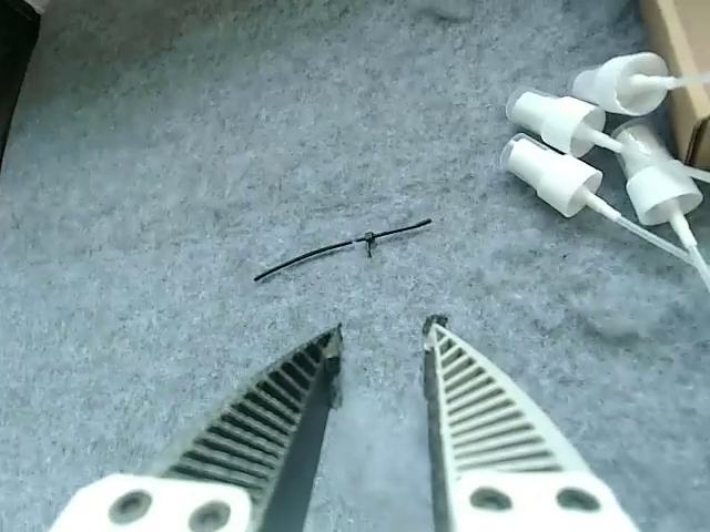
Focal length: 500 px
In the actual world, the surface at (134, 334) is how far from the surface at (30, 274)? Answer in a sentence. A straight line from the surface at (134, 334) to the surface at (30, 274) would be 5.2 inches long.
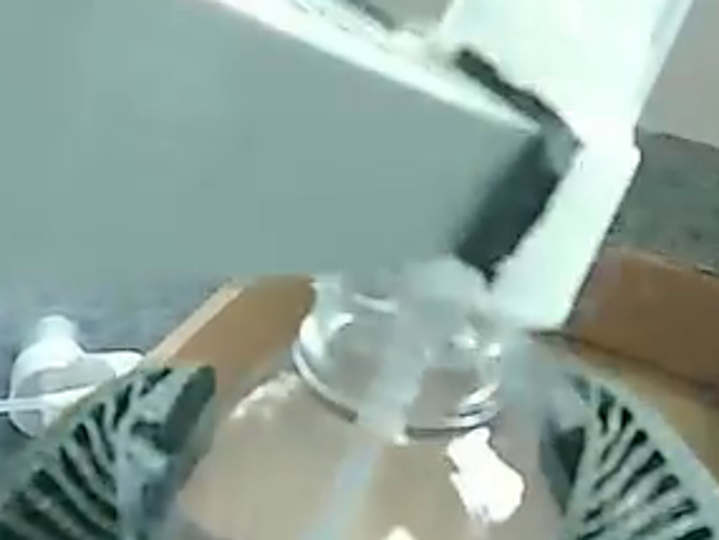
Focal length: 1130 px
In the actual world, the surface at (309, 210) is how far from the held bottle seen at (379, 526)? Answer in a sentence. A straight line from the surface at (309, 210) to the held bottle seen at (379, 526) would be 1.6 inches long.
